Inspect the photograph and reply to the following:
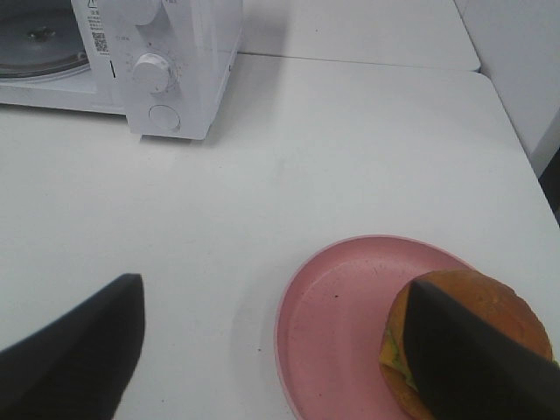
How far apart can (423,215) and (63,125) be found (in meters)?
0.455

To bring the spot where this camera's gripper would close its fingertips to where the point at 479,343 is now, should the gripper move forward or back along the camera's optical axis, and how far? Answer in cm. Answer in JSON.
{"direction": "back", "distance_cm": 3.5}

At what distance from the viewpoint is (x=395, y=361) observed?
0.318 meters

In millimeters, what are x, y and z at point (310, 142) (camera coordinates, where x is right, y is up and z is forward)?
(38, 66, 557)

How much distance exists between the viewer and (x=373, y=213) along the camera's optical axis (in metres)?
0.476

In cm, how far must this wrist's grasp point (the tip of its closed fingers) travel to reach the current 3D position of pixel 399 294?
23.8

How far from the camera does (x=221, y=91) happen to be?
588 mm

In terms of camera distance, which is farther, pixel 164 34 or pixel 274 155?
pixel 274 155

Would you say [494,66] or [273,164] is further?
[494,66]

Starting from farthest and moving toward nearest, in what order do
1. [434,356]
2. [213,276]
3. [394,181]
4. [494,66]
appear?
[494,66] > [394,181] > [213,276] > [434,356]

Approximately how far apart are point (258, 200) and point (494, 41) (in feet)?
1.553

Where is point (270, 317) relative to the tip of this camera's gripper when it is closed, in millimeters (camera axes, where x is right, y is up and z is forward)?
(-8, -78, 268)

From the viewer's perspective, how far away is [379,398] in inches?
13.31

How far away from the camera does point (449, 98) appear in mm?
634

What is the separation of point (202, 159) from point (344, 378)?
0.298 meters

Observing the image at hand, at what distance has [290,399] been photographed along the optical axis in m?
0.318

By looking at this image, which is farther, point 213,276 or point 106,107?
point 106,107

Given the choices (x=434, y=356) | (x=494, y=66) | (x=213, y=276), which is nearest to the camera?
(x=434, y=356)

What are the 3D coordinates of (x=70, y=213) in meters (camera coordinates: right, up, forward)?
(-0.221, -0.021, 0.464)

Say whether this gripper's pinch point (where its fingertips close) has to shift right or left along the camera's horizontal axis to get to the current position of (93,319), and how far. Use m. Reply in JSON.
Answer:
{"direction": "left", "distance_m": 0.037}

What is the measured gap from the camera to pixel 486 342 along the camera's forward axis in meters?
0.087

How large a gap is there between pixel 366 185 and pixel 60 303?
0.334 metres

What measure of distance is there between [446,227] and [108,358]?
43.3 cm

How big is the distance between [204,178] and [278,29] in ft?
1.245

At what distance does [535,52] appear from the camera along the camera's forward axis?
1.850 ft

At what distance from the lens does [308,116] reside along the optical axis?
0.594m

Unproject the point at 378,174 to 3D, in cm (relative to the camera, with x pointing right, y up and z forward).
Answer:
(11.7, 2.3, 51.9)
